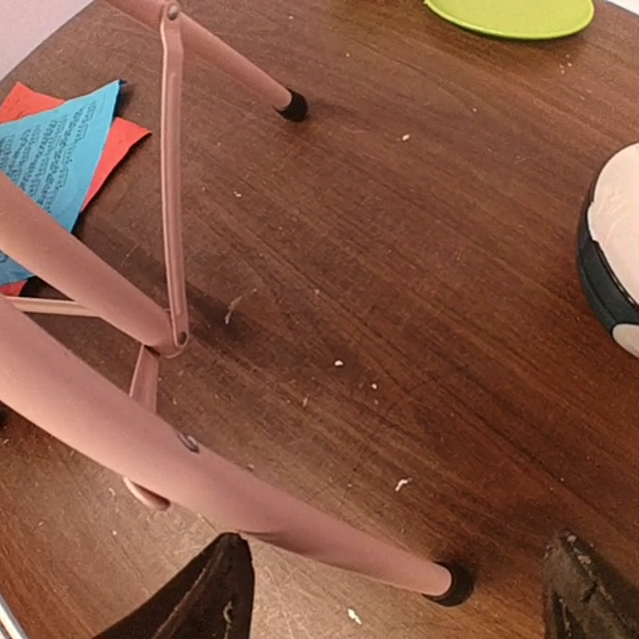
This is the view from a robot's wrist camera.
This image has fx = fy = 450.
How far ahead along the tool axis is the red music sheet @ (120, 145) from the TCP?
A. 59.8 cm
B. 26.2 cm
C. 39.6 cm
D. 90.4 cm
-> B
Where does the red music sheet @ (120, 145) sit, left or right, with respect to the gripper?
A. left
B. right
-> A
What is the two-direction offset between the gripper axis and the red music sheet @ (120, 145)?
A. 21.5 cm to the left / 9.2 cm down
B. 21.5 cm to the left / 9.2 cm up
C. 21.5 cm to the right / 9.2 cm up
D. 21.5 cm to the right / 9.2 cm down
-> B
